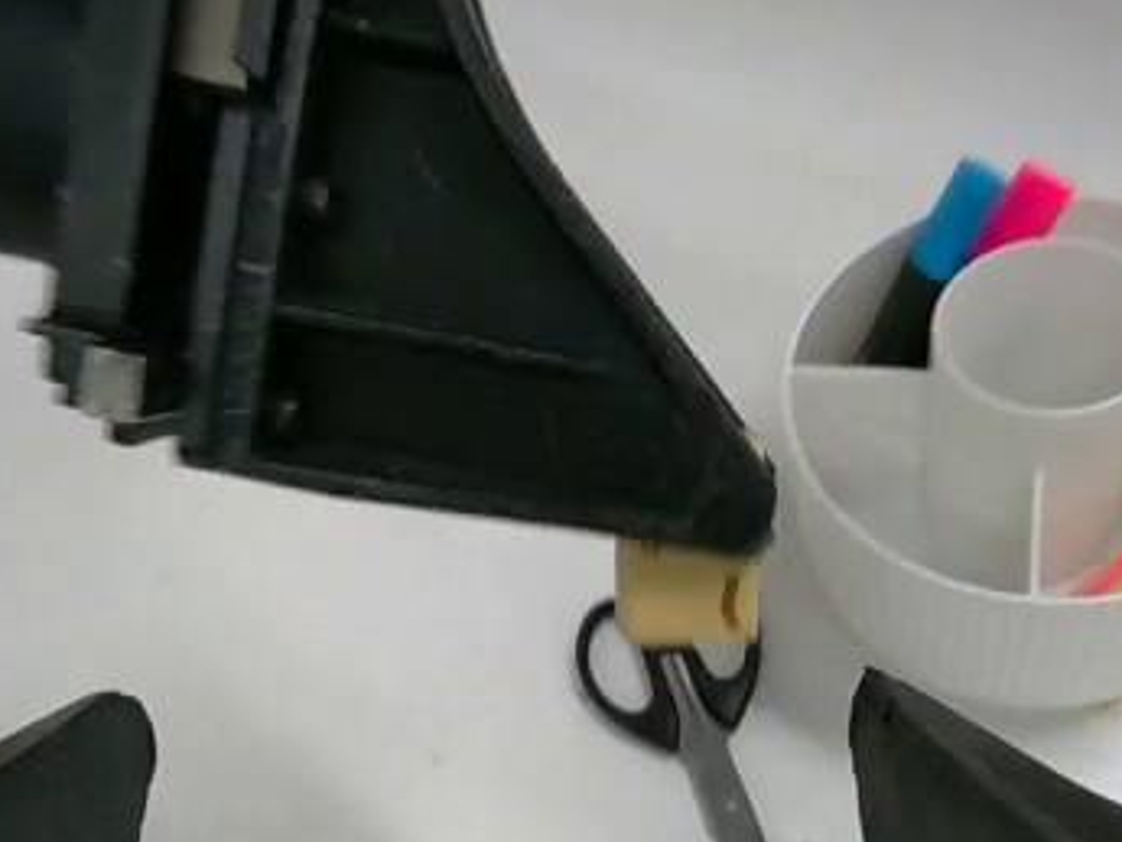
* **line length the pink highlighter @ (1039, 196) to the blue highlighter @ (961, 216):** 0.9 inches.
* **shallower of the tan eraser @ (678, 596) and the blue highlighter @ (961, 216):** The tan eraser.
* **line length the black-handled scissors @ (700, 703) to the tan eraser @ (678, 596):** 9.5 inches.
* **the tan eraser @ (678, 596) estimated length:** 0.9 inches.
